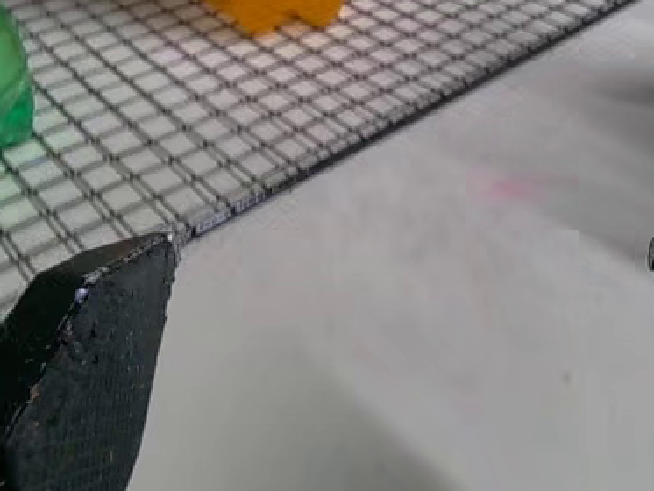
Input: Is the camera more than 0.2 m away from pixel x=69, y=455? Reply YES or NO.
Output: NO
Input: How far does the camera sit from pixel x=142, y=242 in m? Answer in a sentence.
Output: The estimated depth of pixel x=142, y=242 from the camera is 0.094 m.
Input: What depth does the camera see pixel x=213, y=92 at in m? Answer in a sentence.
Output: Looking through the camera, pixel x=213, y=92 is about 0.234 m away.
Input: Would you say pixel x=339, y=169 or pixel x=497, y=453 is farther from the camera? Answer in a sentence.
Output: Comparing pixel x=497, y=453 and pixel x=339, y=169, the more distant object is pixel x=339, y=169.
